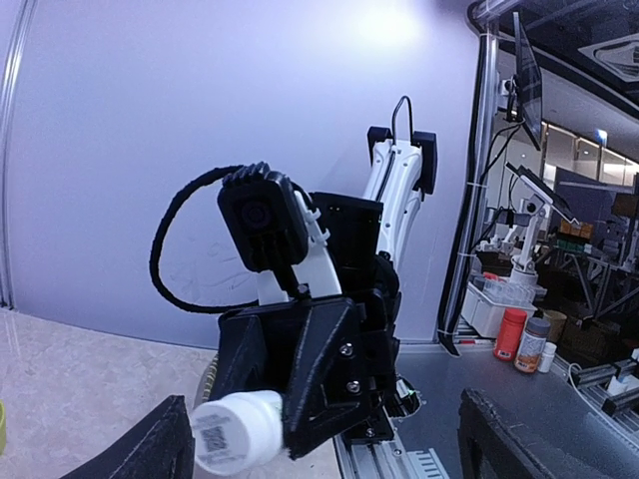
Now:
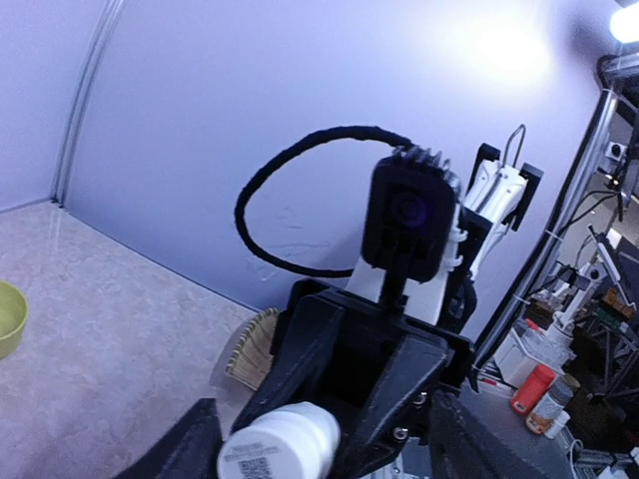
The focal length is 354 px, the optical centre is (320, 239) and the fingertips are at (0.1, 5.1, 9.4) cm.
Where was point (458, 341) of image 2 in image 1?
[363, 294]
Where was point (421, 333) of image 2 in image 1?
[325, 301]
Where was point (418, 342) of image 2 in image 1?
[323, 308]
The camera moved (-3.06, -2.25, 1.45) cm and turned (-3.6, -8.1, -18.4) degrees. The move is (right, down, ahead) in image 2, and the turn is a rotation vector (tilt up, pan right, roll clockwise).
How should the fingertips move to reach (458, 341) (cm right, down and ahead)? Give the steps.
Same point in image 1: (363, 294)
Lens distortion: too large to triangulate
Depth by eye ~ 15.7 cm
Right of the camera ~ 6.7 cm
Down from the camera ~ 4.9 cm
Offset = (right, down, depth) - fingertips = (6.7, 4.9, 15.7) - (0.1, 5.1, 9.4) = (6.6, -0.2, 6.3) cm
Between the fingers? no
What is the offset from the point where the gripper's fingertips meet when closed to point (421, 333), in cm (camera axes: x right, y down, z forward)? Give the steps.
Same point in image 1: (325, 301)
Lens distortion: too large to triangulate
Depth by eye ~ 15.1 cm
Right of the camera ~ 4.5 cm
Down from the camera ~ 4.2 cm
Offset = (right, down, depth) - fingertips = (4.5, 4.2, 15.1) - (0.1, 5.1, 9.4) = (4.4, -0.9, 5.7) cm
Between the fingers? no
